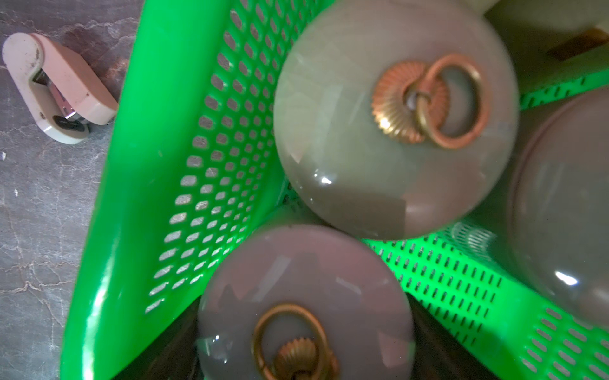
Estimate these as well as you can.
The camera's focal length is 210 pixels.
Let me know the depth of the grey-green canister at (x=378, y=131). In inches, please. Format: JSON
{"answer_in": 3}
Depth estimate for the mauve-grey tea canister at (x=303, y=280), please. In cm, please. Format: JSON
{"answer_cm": 7}
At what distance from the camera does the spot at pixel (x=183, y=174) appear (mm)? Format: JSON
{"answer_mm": 86}
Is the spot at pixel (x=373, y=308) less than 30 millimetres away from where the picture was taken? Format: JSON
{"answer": false}
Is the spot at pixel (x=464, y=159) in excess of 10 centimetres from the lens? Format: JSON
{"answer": false}
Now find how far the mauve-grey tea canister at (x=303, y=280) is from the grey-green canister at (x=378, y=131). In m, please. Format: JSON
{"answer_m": 0.05}
